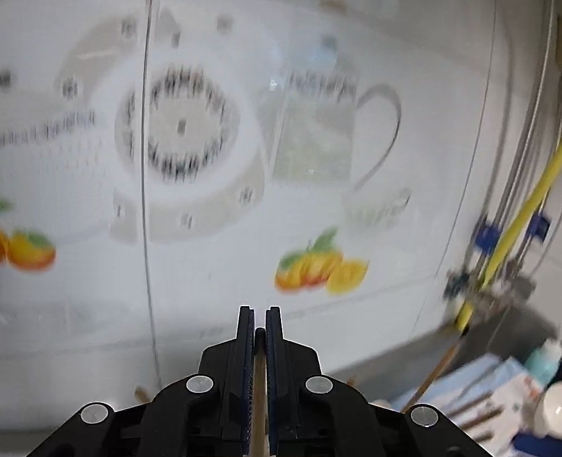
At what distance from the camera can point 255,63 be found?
0.19 meters

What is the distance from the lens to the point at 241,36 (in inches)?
6.91

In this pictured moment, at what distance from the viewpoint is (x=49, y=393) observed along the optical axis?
0.22 m

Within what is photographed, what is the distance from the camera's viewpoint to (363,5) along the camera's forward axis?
0.650ft

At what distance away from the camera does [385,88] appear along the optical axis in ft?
0.78

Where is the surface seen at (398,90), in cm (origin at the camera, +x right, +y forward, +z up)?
(9.4, 24.4, 10.8)

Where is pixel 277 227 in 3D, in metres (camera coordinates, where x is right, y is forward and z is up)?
(-0.003, 0.247, 0.000)

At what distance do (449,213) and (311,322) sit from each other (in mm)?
193

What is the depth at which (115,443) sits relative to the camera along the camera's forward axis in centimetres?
6.1

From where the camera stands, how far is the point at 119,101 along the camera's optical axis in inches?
6.36

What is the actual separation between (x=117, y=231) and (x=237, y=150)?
0.297ft

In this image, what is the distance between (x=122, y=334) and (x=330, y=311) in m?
0.19

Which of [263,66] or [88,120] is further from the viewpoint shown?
[263,66]

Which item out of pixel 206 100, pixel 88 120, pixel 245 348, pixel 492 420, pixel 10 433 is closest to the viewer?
pixel 245 348

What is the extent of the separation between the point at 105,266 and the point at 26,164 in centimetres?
8.3

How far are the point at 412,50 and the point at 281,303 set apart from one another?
237 mm

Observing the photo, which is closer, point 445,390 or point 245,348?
point 245,348

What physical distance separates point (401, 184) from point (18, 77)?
297 mm

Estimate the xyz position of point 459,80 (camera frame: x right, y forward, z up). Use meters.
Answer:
(0.170, 0.270, 0.139)

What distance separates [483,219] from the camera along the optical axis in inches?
15.43

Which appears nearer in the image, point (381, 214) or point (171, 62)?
point (171, 62)

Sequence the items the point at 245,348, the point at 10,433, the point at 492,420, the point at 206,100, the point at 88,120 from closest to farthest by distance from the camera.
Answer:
the point at 245,348, the point at 88,120, the point at 206,100, the point at 10,433, the point at 492,420

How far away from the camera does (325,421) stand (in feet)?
0.24
